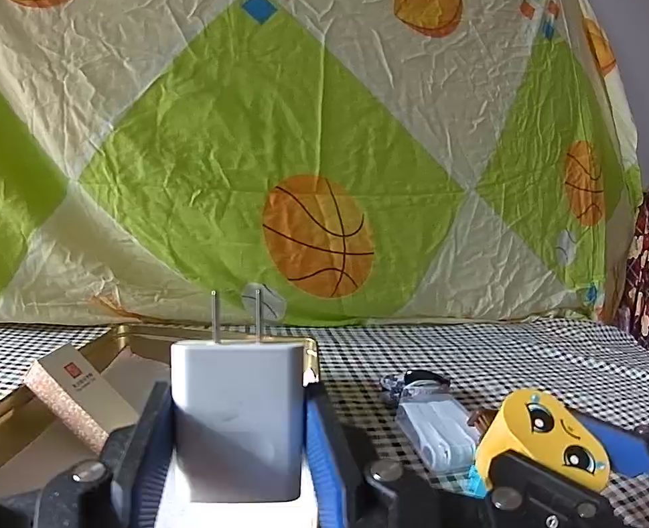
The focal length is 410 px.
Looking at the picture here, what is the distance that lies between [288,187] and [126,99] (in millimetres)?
231

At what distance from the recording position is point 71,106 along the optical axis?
0.41m

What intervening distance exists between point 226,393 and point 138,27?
50.2cm

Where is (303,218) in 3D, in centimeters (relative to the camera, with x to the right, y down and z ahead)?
(-2.7, -5.8, 52.0)

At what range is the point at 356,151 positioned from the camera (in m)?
0.53

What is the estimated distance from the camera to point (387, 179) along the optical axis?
0.55 metres

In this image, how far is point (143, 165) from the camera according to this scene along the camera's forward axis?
0.45m

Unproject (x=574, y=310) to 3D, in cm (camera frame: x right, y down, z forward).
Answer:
(49.7, 7.9, 69.0)

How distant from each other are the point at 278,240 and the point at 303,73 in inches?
8.75

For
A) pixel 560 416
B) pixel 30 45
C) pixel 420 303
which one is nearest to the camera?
pixel 560 416

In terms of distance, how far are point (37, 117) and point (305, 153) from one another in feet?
1.15

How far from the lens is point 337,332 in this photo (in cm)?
56.7

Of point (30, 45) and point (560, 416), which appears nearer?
point (560, 416)

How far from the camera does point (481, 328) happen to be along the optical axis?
61.2 cm

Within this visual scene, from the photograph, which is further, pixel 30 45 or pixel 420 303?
pixel 420 303

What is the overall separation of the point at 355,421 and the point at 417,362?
0.552ft

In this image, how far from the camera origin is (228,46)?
0.46m

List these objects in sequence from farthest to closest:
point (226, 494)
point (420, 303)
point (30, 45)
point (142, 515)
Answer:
point (420, 303) → point (30, 45) → point (226, 494) → point (142, 515)

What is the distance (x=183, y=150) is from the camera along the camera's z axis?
0.46 m

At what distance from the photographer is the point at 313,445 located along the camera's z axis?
0.10 m

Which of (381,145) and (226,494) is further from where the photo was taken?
(381,145)

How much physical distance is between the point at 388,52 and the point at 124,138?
0.38 meters

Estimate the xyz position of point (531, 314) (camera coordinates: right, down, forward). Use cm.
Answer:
(37.6, 8.2, 66.4)
